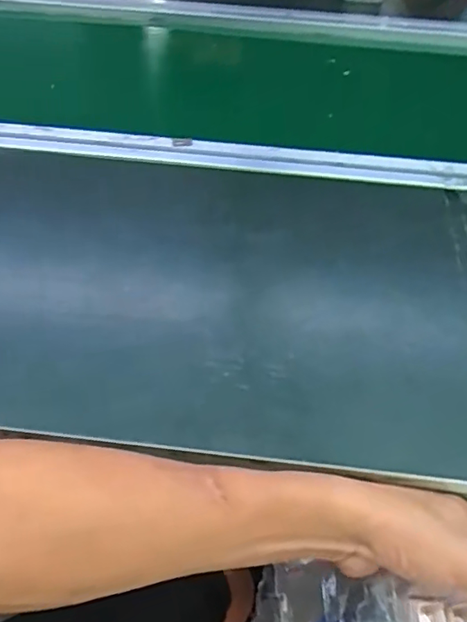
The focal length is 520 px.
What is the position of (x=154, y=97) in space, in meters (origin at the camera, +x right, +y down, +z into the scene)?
(-0.154, -0.419, 0.996)

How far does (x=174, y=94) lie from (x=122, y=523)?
0.900m

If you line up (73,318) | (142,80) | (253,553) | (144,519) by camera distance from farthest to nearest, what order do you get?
(142,80), (73,318), (253,553), (144,519)

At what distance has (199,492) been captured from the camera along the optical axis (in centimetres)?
29.0

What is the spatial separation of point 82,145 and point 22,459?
0.382 metres

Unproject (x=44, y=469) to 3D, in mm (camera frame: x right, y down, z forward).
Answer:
(-97, 81, 267)

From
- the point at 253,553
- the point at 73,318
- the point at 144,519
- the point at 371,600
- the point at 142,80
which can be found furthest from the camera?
the point at 142,80

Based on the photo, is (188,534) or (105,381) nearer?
(188,534)

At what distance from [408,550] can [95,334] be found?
25.76 inches

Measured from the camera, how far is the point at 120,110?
1021 mm

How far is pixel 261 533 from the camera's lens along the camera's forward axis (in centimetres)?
30.0

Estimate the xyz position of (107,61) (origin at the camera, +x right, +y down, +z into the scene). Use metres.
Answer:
(-0.218, -0.431, 0.874)

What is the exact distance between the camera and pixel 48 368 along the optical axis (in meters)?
0.898

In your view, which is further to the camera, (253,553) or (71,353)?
(71,353)

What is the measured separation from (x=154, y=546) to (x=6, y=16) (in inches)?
32.28

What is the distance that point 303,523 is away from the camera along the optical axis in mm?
303

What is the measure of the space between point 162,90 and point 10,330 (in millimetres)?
529

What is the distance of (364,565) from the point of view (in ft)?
1.071

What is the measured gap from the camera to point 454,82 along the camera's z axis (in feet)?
2.883

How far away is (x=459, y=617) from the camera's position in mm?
340

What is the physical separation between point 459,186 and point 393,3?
0.498 meters

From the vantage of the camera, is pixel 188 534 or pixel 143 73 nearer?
pixel 188 534

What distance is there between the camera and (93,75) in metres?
0.908
